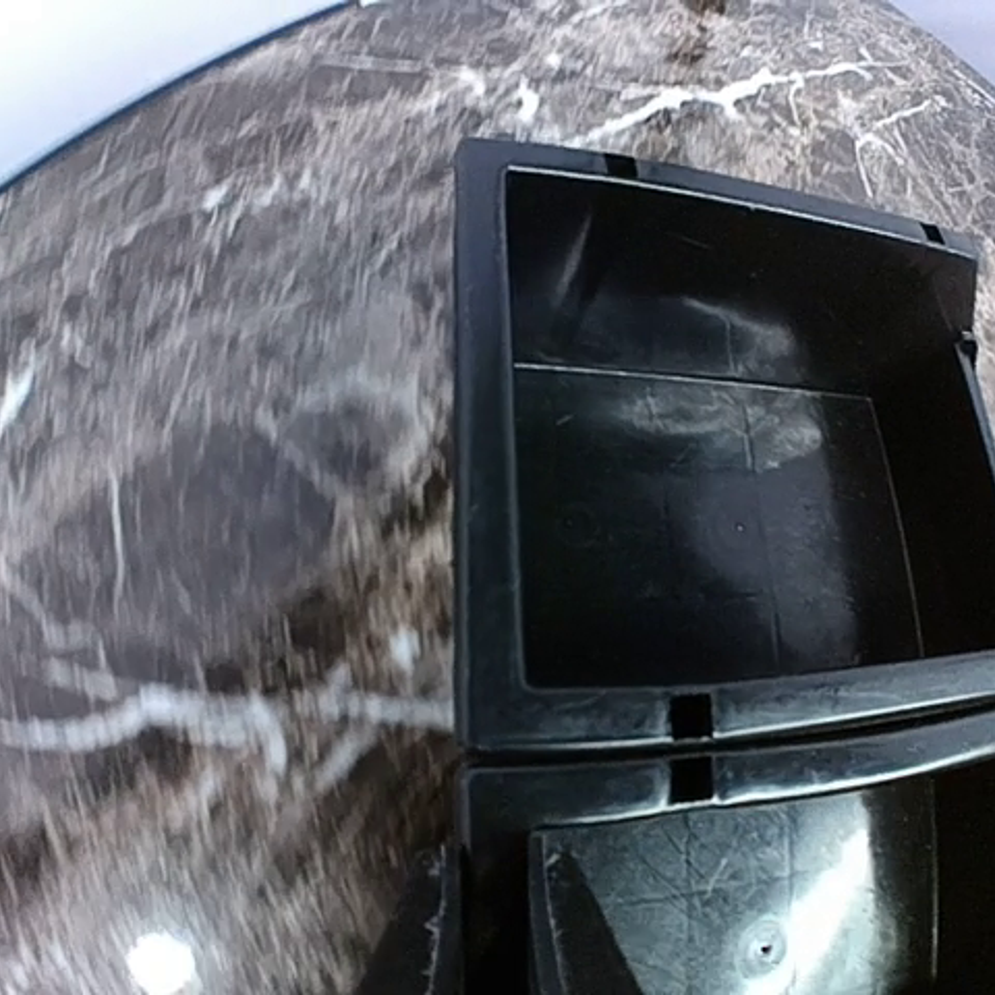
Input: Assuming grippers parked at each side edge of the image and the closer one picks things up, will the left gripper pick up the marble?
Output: Yes
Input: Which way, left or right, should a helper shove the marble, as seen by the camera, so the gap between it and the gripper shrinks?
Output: Right
